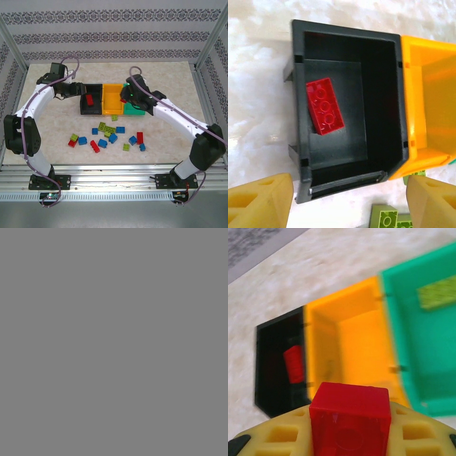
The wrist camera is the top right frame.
In camera coordinates, pixel (x=268, y=86) has a depth of 22.6 centimetres.
Of pixel (x=425, y=142) and pixel (x=301, y=15), the one with the larger depth is pixel (x=425, y=142).
The estimated distance from pixel (x=425, y=142) to the black bin at (x=342, y=137) is 15.7 centimetres.
The distance from the camera to the black bin at (x=342, y=137) is 25.8 centimetres.
Seen from the camera, of pixel (x=307, y=143) and pixel (x=412, y=67) the further one is pixel (x=412, y=67).
distance from pixel (x=307, y=143) to pixel (x=286, y=134) is roughly 7.9 centimetres
Pixel (x=268, y=86) lies at a distance from pixel (x=412, y=67) of about 22.8 centimetres.
The distance of pixel (x=301, y=15) from pixel (x=453, y=50) is about 20.7 centimetres.
